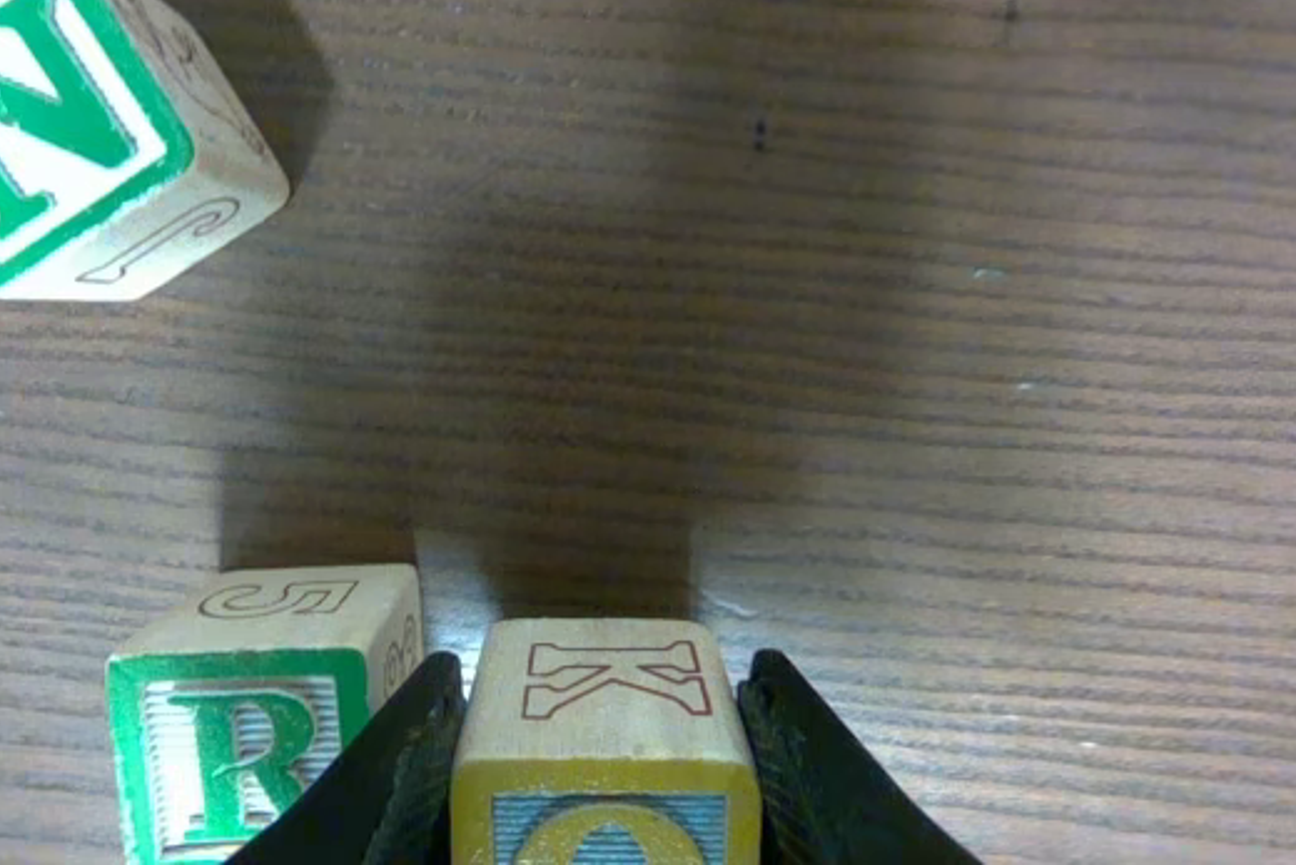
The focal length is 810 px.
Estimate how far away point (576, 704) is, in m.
0.082
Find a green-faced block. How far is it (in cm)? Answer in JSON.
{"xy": [247, 686], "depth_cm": 9.0}
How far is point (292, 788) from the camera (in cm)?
9.2
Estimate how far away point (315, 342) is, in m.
0.116
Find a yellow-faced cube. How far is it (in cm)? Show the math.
Location: (601, 754)
Edges: (462, 741), (746, 741)
Apparent size = 746 − 462 = 284 px
Actual size ≈ 2.7 cm
Distance = focal length × actual size ÷ apparent size = 810 × 2.7 ÷ 284 = 7.7 cm
